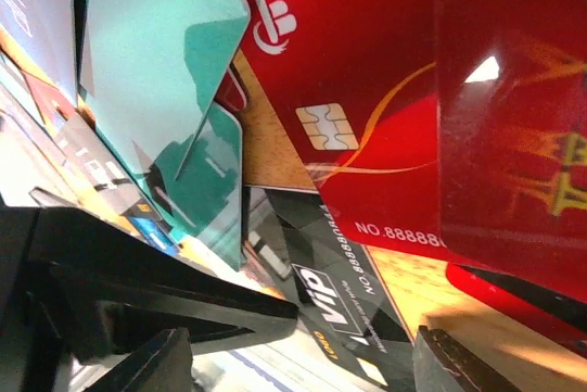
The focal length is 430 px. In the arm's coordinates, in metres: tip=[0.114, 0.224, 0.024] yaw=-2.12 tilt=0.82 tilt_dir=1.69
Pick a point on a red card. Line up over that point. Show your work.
Red card: pixel (546, 86)
Where the gripper would land: (357, 288)
Gap right in the picture ≈ 0.016 m
Gap up in the picture ≈ 0.068 m
Picture right, in the arm's axes = (cos(yaw), sin(yaw)) = (cos(-2.12), sin(-2.12)) = (-0.522, -0.853)
Picture up, in the arm's axes = (-sin(yaw), cos(yaw)) = (0.853, -0.522)
Move = gap right × picture right + gap up × picture up = 0.016 × (-0.522, -0.853) + 0.068 × (0.853, -0.522) = (0.050, -0.049) m
Goal = tip + move = (0.114, 0.224) + (0.050, -0.049) = (0.164, 0.175) m
Distance to move = √(0.050² + (-0.049)²) = 0.070 m
Lined up already (within 0.02 m)? 0.070 ≥ 0.02, so no
